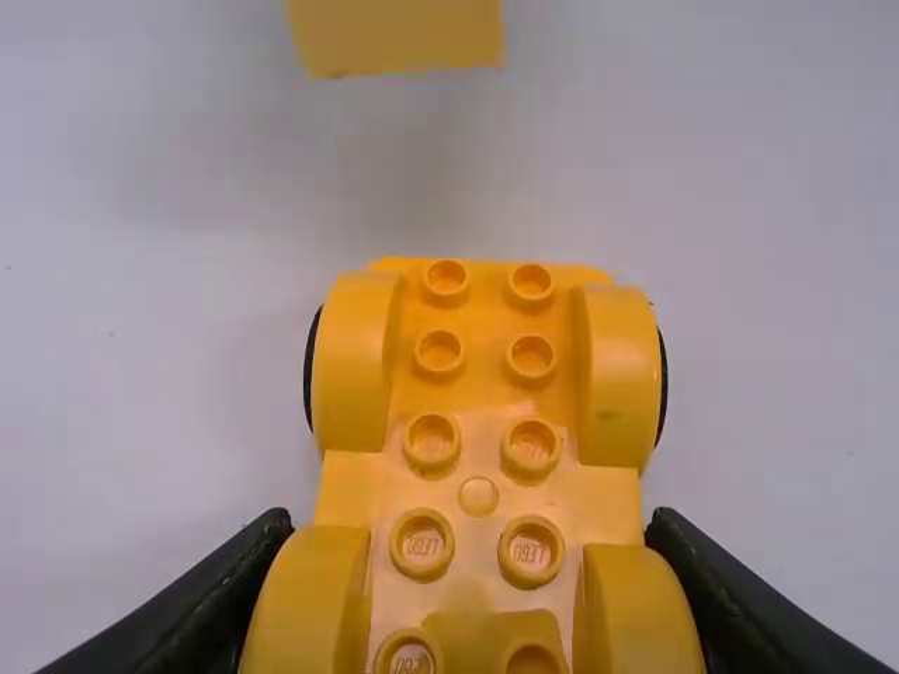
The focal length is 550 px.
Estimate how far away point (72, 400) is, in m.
0.115
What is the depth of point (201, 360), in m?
0.121
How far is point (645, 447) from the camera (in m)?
0.089
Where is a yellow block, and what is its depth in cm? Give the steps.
Pixel: (344, 35)
Endpoints: (297, 39), (502, 39)
Size in the image = 502 - 297 = 205 px
Real size ~ 3.4 cm
Distance = focal length * real size / size in the image = 550 * 3.4 / 205 = 9.1 cm
